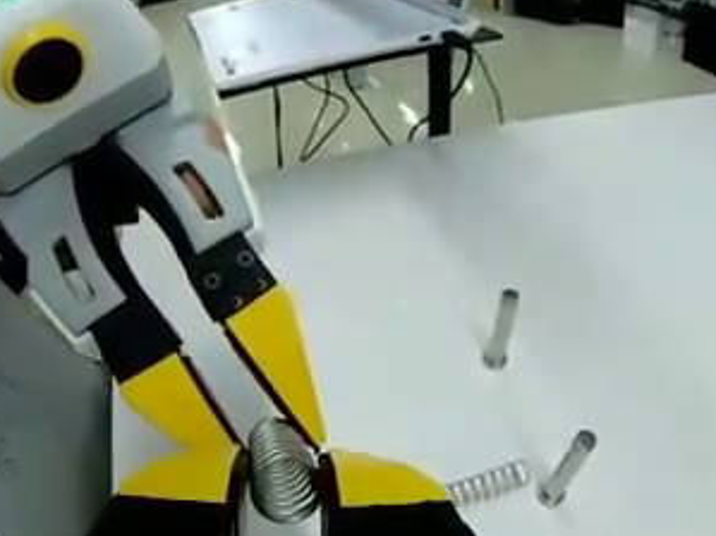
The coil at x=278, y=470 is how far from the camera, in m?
0.11 metres
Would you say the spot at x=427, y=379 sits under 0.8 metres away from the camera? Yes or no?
Yes
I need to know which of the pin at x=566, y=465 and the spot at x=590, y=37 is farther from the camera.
The spot at x=590, y=37
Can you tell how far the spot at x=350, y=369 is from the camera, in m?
0.33 metres
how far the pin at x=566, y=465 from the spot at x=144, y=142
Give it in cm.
24 centimetres
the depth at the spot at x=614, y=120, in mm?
627 millimetres
